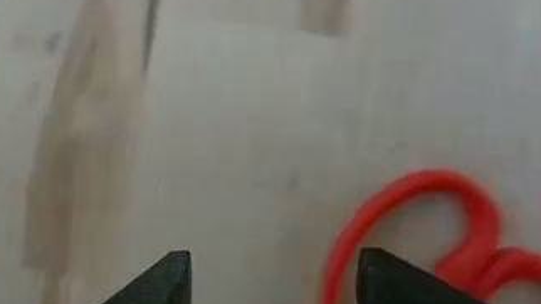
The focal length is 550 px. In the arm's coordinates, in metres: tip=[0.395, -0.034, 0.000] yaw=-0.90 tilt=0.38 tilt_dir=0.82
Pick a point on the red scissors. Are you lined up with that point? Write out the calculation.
Red scissors: pixel (479, 266)
Where the gripper would land: (273, 263)
Error right in the picture ≈ 0.043 m
Error up in the picture ≈ 0.000 m
Picture right, in the arm's axes = (cos(yaw), sin(yaw)) = (cos(-0.90), sin(-0.90)) = (0.622, -0.783)
Picture up, in the arm's axes = (-sin(yaw), cos(yaw)) = (0.783, 0.622)
Move = error right · picture right + error up · picture up = 0.043 · (0.622, -0.783) + 0.000 · (0.783, 0.622) = (0.027, -0.034) m
Goal = tip + move = (0.395, -0.034) + (0.027, -0.034) = (0.422, -0.068) m
Distance to move = √(0.027² + (-0.034)²) = 0.043 m
Lined up (within 0.02 m)? 0.043 ≥ 0.02, so no
